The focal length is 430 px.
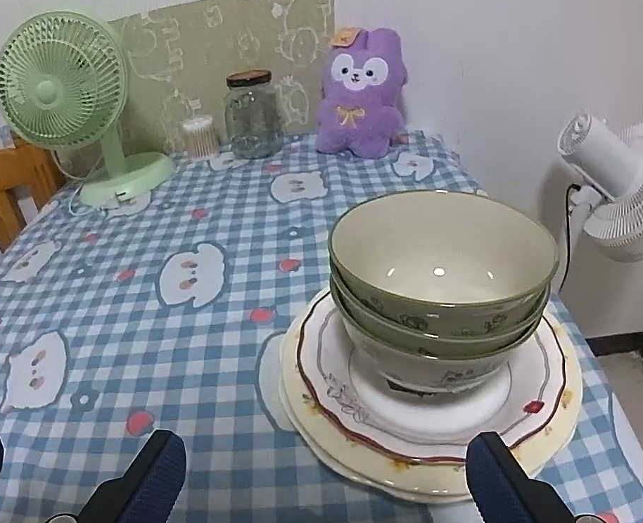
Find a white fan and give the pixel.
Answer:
(631, 185)

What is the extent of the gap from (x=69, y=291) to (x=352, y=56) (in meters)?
0.529

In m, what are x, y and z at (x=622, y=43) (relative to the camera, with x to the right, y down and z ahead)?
(0.613, -0.482, 0.656)

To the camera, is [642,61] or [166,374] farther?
[642,61]

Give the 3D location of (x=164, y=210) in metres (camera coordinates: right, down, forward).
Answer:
(-0.218, -0.075, 0.578)

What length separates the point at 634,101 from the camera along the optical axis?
729 millimetres

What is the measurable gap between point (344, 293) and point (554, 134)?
2.606 feet

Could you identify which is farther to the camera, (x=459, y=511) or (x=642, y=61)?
(x=642, y=61)

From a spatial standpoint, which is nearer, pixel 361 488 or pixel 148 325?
pixel 361 488

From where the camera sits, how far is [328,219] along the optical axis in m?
0.515

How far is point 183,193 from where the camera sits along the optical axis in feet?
2.030

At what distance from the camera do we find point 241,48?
678 millimetres

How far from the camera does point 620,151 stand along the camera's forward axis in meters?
0.600

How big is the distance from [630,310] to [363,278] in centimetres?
126.9

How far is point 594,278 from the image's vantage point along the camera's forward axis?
39.98 inches

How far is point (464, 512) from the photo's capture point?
0.219 metres

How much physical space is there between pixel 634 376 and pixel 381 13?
129.4cm

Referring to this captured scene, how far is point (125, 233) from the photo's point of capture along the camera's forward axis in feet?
1.750
